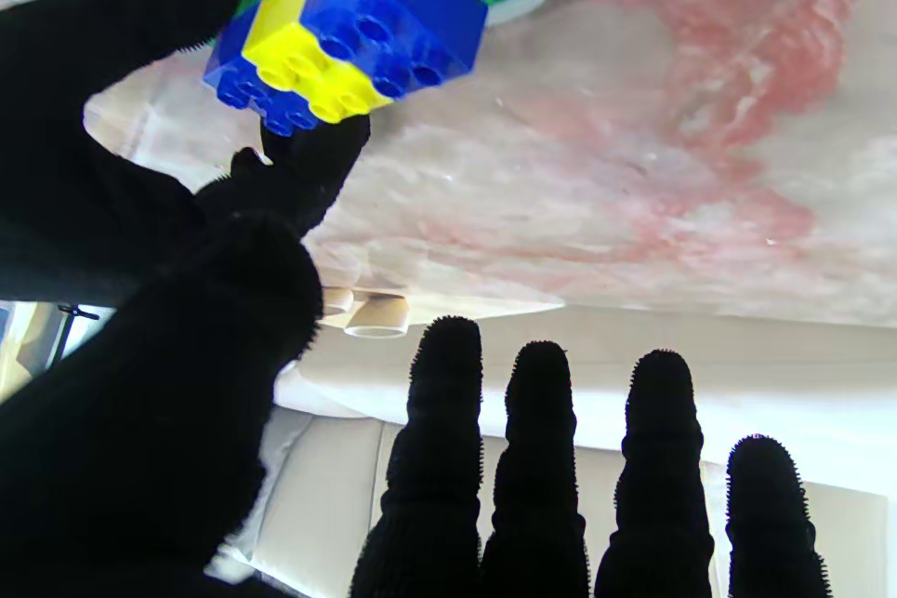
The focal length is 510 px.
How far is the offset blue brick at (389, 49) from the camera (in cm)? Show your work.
Real span ≈ 3.9 cm
Edge pixels: (323, 49), (477, 49)
Span in pixels = 477 − 323 = 154 px
Depth = focal length × real span ÷ span in pixels = 510 × 3.9 ÷ 154 = 12.9 cm
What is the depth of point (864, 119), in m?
0.171
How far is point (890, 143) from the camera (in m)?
0.180
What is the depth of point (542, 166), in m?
0.252
